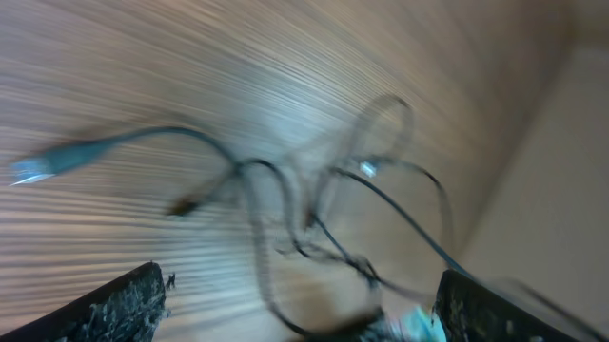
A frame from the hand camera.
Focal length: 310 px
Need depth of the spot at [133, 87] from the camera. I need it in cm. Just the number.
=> 19.0
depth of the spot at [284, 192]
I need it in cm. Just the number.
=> 31.3
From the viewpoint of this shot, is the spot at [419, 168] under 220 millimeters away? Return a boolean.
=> false
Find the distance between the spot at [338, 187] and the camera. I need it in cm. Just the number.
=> 36.9
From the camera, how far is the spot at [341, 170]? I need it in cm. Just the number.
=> 35.9
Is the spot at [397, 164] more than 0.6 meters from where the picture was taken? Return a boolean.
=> false
